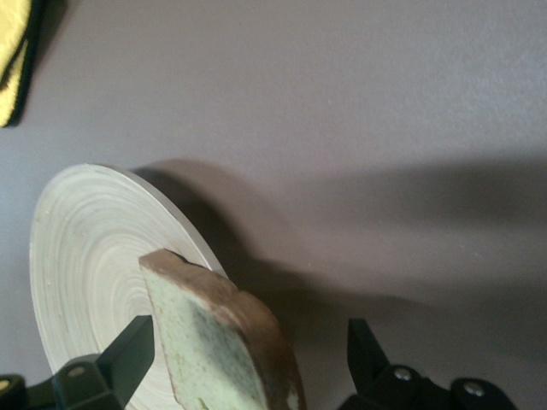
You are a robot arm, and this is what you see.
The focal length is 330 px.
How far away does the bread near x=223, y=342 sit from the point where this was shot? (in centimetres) 15.5
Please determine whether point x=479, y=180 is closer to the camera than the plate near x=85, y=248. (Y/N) Y.
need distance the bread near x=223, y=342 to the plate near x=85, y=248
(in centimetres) 22.3
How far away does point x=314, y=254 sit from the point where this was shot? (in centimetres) 19.6
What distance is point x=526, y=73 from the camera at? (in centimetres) 12.8
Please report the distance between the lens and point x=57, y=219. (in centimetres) 30.3
